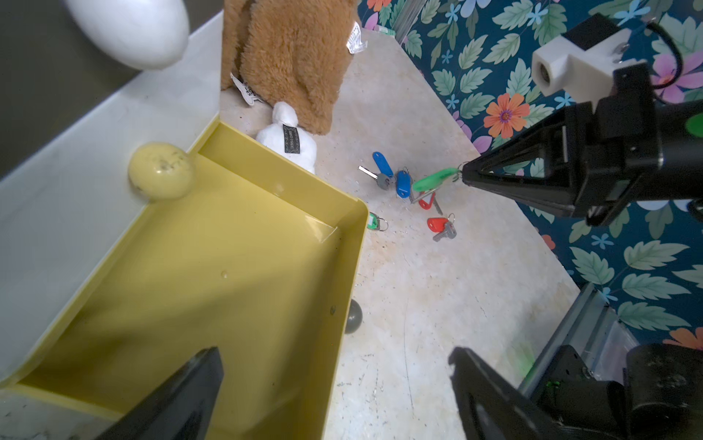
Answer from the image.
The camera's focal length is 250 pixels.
gripper lateral delta to the brown stuffed bear @ x=284, y=39 = Left by 0.061 meters.
pre-approach gripper alignment for the small white plush toy = Left by 0.063 meters, then up by 0.045 meters.
the brown stuffed bear @ x=284, y=39 above/below tool axis (wrist cam) = Up by 0.134 meters.
approach-axis distance from the gripper tips to the brown stuffed bear @ x=284, y=39 = 0.259 meters.
remaining end effector advance to the small white plush toy = 0.216 meters.
